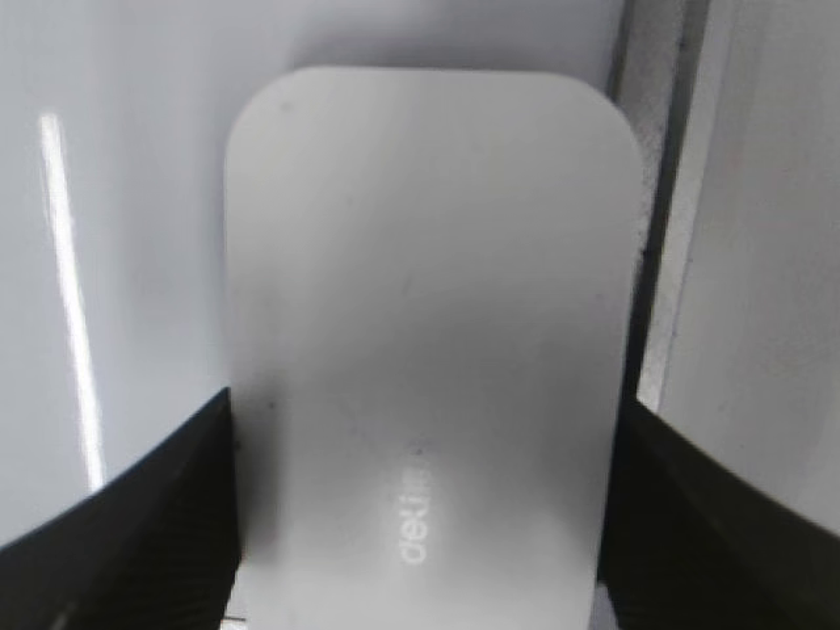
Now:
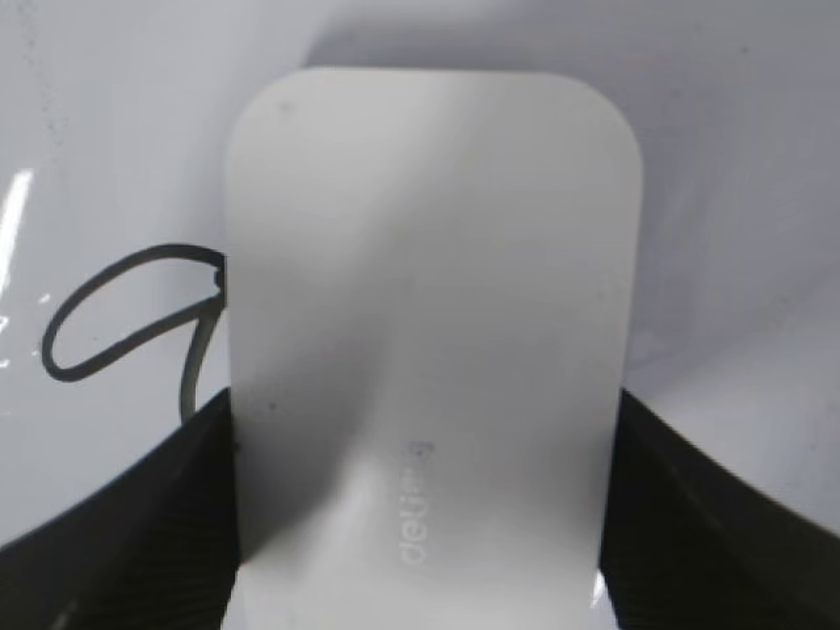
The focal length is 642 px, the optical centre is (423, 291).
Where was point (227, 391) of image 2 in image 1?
on the gripper
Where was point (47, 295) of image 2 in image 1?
out of view
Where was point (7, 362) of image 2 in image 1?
out of view
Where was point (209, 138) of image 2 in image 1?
out of view
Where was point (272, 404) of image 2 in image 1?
moved
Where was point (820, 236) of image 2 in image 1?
out of view
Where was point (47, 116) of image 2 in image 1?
out of view
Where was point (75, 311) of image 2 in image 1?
out of view
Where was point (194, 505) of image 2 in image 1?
on the gripper
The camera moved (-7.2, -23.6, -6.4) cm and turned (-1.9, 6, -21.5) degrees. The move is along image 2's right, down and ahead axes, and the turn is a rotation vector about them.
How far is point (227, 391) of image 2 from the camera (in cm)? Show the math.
In image 1: it moves with the camera, so can't triangulate
Depth by eye ≈ 11.1 cm
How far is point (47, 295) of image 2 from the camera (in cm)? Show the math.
In image 1: out of view, so can't triangulate
Depth by eye ≈ 14.6 cm
